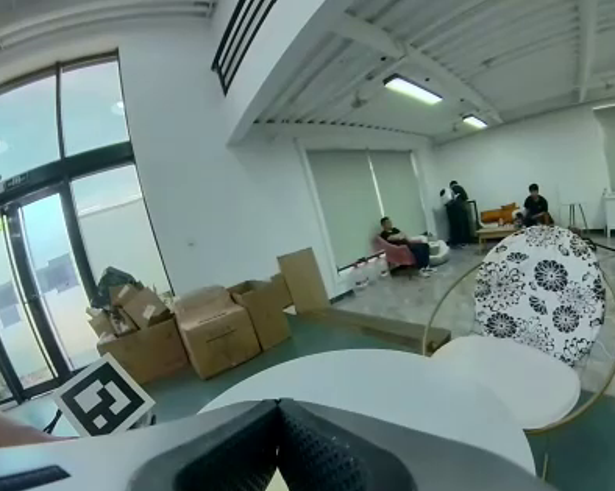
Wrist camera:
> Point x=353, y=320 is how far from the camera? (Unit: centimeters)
240.1 centimeters
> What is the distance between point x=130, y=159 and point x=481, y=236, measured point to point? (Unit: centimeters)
606.8 centimeters
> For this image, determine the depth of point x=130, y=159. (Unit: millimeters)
2510 millimeters
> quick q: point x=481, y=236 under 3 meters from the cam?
no
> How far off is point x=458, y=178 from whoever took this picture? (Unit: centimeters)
524.5 centimeters
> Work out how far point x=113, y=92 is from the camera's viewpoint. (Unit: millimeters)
2410 millimeters
